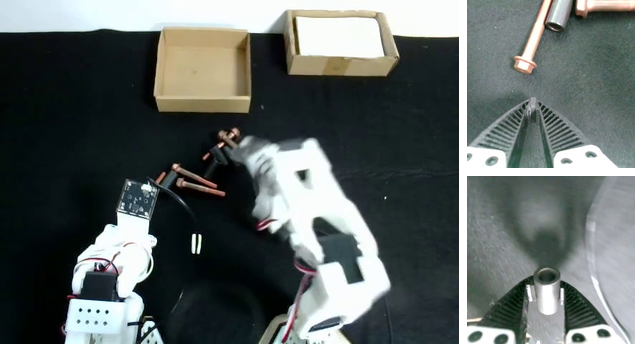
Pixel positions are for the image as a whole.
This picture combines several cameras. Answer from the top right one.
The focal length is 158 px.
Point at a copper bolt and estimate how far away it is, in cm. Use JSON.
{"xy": [533, 36], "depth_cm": 13.7}
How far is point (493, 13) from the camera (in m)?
0.155
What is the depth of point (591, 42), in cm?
14.0
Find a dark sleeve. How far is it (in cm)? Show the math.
Pixel: (558, 14)
Edge pixels: (549, 10), (568, 17)
Size in pixels = sqrt((568 - 549)^2 + (17 - 10)^2) = 20 px
Real size: about 1.7 cm
Depth = focal length * real size / size in pixels = 158 * 1.7 / 20 = 13.4 cm
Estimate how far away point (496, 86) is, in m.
0.145
